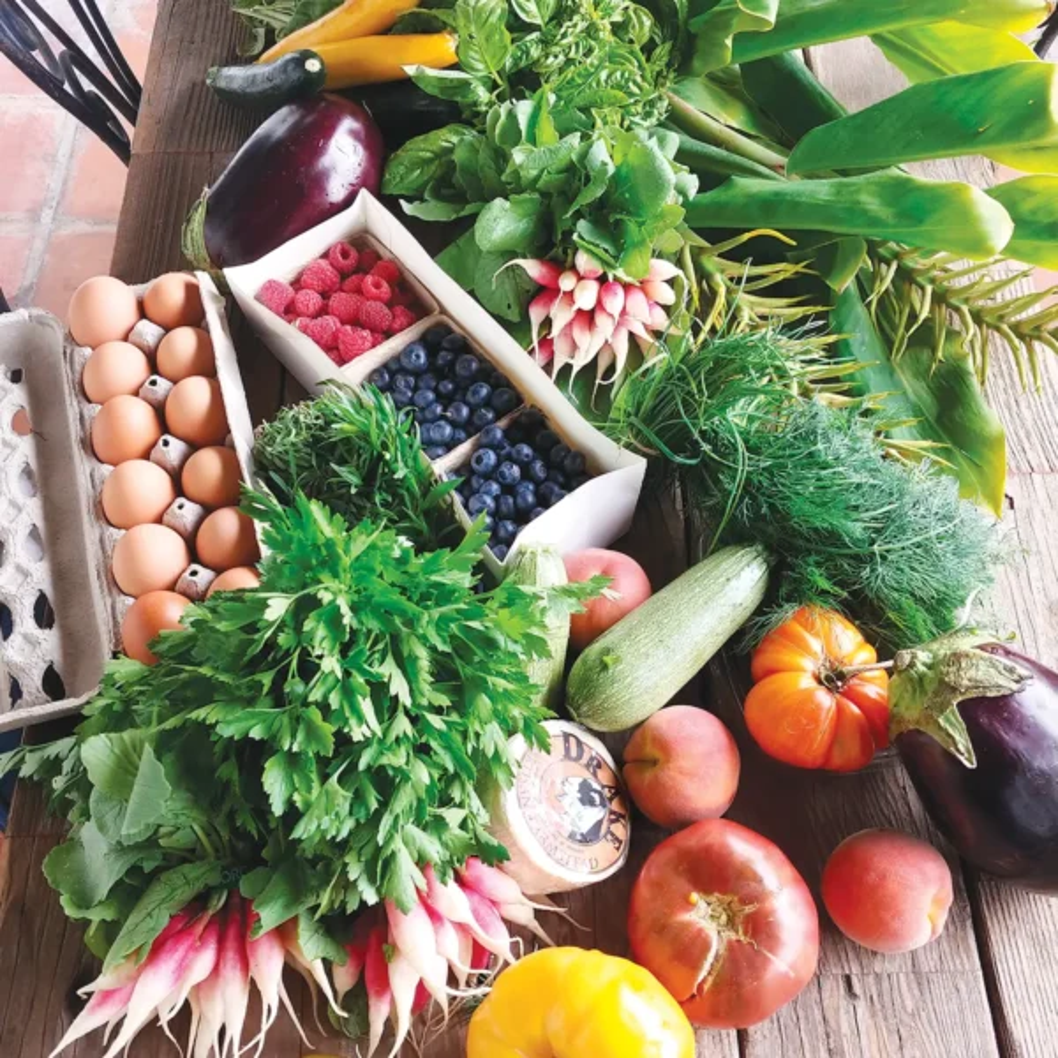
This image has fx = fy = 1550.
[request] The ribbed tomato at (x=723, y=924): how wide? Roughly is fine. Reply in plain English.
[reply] Best guess: 4 inches.
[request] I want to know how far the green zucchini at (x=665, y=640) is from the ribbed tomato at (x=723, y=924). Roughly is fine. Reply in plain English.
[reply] Best guess: 6 inches.
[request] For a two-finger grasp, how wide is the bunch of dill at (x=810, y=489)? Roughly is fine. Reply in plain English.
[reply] My estimate is 5 inches.
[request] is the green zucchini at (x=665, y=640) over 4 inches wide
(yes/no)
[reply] No
